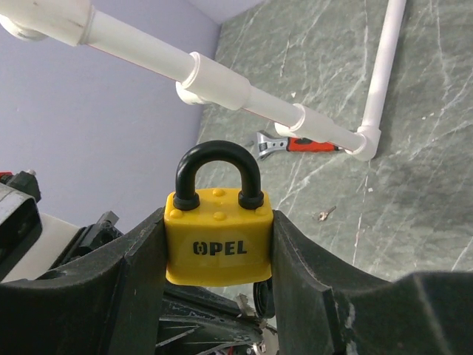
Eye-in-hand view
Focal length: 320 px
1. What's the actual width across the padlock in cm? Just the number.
4.3
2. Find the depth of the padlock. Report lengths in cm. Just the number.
12.6
